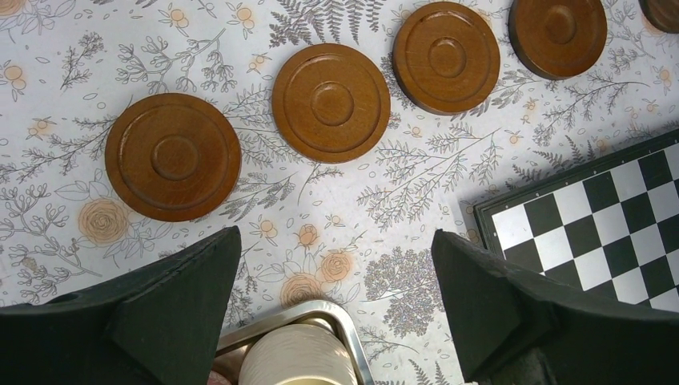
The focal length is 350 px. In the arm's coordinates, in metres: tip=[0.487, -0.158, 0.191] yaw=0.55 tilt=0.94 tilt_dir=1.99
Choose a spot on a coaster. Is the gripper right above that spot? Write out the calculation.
Coaster: at (173, 148)
Spot straight below the gripper: (305, 226)
Offset right in the picture ≈ -0.115 m
Offset up in the picture ≈ 0.067 m
Picture right, in the arm's axes = (cos(yaw), sin(yaw)) = (cos(0.55), sin(0.55)) = (0.853, 0.523)
Picture up, in the arm's axes = (-sin(yaw), cos(yaw)) = (-0.523, 0.853)
Move = offset right × picture right + offset up × picture up = -0.115 × (0.853, 0.523) + 0.067 × (-0.523, 0.853) = (-0.133, -0.003) m
New position = tip + move = (0.487, -0.158) + (-0.133, -0.003) = (0.354, -0.161) m
Distance to move = √((-0.133)² + (-0.003)²) = 0.133 m
Lined up (within 0.02 m)? 0.133 ≥ 0.02, so no
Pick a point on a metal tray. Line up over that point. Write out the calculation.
Metal tray: at (319, 313)
Spot straight below the gripper: (305, 226)
Offset right in the picture ≈ 0.012 m
Offset up in the picture ≈ -0.078 m
Picture right, in the arm's axes = (cos(yaw), sin(yaw)) = (cos(0.55), sin(0.55)) = (0.853, 0.523)
Picture up, in the arm's axes = (-sin(yaw), cos(yaw)) = (-0.523, 0.853)
Move = offset right × picture right + offset up × picture up = 0.012 × (0.853, 0.523) + (-0.078) × (-0.523, 0.853) = (0.051, -0.060) m
New position = tip + move = (0.487, -0.158) + (0.051, -0.060) = (0.538, -0.218) m
Distance to move = √(0.051² + (-0.060)²) = 0.079 m
Lined up before the move (within 0.02 m)? 0.079 ≥ 0.02, so no
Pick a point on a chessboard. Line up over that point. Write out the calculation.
Chessboard: at (583, 226)
Spot straight below the gripper: (305, 226)
Offset right in the picture ≈ 0.279 m
Offset up in the picture ≈ -0.001 m
Picture right, in the arm's axes = (cos(yaw), sin(yaw)) = (cos(0.55), sin(0.55)) = (0.853, 0.523)
Picture up, in the arm's axes = (-sin(yaw), cos(yaw)) = (-0.523, 0.853)
Move = offset right × picture right + offset up × picture up = 0.279 × (0.853, 0.523) + (-0.001) × (-0.523, 0.853) = (0.239, 0.145) m
New position = tip + move = (0.487, -0.158) + (0.239, 0.145) = (0.726, -0.013) m
Distance to move = √(0.239² + 0.145²) = 0.280 m
Lined up before the move (within 0.02 m)? 0.280 ≥ 0.02, so no
